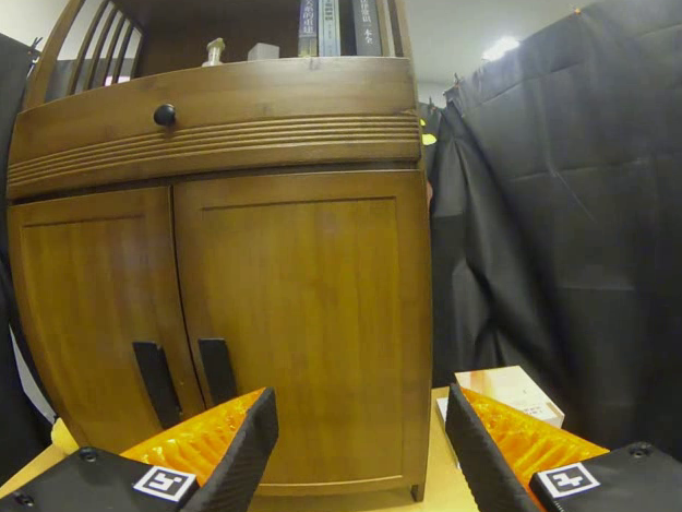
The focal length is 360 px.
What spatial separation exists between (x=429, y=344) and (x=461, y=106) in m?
1.464

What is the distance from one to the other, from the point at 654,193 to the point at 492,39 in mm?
1098

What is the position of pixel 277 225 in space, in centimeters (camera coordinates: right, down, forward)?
(-6.7, -3.6, 36.2)

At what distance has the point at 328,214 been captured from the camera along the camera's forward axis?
364 millimetres

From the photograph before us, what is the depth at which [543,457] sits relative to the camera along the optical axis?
0.251 feet

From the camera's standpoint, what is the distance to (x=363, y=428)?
0.402m

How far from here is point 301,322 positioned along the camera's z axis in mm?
377

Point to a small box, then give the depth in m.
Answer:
[509,391], 0.640 m

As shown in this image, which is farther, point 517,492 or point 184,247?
point 184,247

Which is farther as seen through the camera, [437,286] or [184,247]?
[437,286]

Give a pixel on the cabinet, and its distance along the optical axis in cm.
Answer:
[227,314], 36.9 cm

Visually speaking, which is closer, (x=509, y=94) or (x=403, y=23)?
(x=403, y=23)

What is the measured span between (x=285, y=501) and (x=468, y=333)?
1009mm

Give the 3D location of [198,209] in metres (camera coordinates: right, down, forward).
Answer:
(-0.155, -0.056, 0.352)

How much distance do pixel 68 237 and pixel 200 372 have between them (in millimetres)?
253

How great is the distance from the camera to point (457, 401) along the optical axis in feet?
0.422

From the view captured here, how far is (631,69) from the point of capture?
547mm

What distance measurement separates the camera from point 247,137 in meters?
0.345

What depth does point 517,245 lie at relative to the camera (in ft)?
3.811
